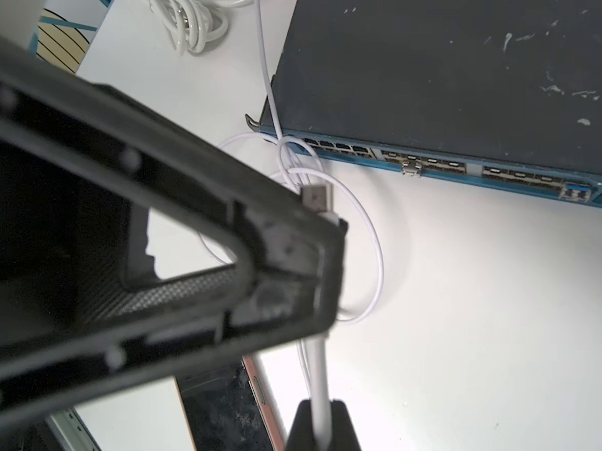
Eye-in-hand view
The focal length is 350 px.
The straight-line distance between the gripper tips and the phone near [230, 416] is 8.6 inches.
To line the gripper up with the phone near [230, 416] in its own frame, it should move 2.9 inches to the left and 6.6 inches down.
